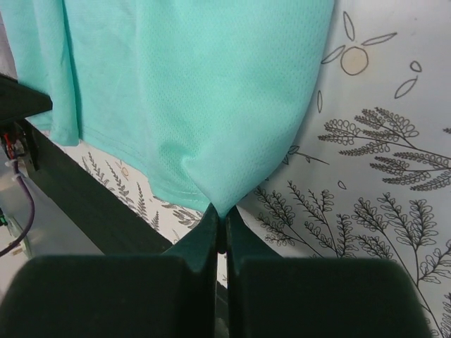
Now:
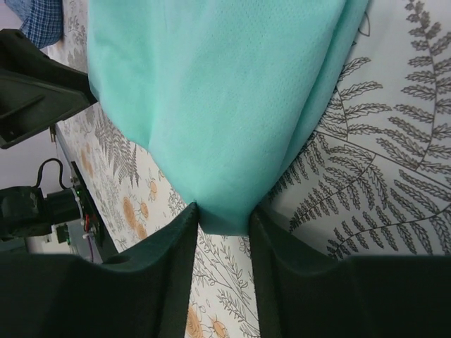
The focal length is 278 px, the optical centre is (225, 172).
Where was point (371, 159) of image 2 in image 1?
moved
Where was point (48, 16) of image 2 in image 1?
out of view
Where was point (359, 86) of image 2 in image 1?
moved
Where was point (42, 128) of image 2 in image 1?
out of view
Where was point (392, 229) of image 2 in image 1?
moved
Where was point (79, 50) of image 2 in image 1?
out of view
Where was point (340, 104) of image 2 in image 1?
moved
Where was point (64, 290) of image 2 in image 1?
on the gripper
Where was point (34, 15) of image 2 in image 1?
out of view
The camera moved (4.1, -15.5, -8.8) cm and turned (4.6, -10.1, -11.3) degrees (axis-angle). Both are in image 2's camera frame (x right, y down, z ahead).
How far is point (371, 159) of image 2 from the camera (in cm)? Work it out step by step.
In image 1: it moved, so can't triangulate
Depth: about 9.7 cm
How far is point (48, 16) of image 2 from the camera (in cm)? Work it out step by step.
In image 1: out of view, so can't triangulate
Depth: about 39.3 cm
